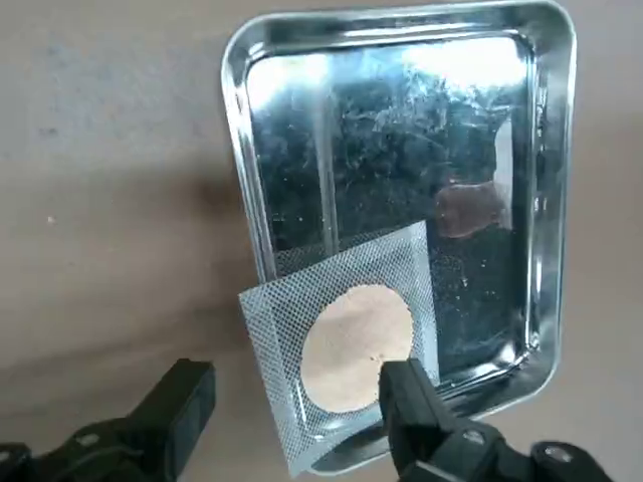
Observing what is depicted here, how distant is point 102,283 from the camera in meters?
0.196

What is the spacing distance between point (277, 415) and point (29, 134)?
0.611ft

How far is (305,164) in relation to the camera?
21.3 centimetres

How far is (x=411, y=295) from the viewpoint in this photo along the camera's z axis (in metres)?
0.254

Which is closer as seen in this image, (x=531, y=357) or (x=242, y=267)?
(x=242, y=267)

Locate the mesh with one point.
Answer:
(271,331)

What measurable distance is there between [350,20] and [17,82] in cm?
15.2

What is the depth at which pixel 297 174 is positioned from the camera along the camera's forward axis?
21.3cm

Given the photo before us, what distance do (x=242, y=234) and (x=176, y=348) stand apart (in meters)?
0.074

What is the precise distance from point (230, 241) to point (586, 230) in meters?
0.263

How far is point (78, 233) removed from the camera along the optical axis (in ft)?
0.614

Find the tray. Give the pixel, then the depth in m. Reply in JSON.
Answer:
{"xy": [247, 191], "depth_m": 0.199}

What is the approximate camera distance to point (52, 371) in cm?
19.8

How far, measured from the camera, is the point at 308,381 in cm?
22.5

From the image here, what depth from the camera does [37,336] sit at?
7.57 inches

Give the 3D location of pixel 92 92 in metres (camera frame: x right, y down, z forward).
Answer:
(-0.106, -0.069, 0.175)

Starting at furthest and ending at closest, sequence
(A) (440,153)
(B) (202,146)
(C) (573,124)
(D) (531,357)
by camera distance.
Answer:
(D) (531,357) → (C) (573,124) → (A) (440,153) → (B) (202,146)

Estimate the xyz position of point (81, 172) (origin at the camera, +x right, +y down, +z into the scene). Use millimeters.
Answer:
(-114, -34, 181)

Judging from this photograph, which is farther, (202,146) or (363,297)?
(363,297)
